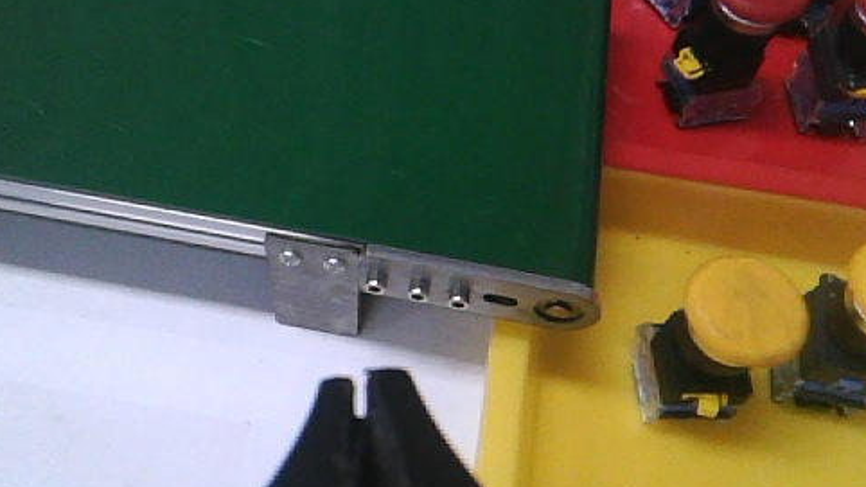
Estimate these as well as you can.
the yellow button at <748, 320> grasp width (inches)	1.4
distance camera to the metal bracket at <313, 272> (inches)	12.3
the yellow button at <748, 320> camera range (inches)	10.8
